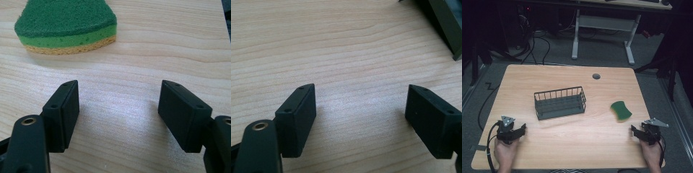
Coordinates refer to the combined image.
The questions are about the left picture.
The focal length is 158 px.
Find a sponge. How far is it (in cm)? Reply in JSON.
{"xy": [65, 24], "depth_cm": 11.6}
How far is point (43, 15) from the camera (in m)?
0.120
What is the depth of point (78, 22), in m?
0.117
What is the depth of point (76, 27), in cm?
11.5
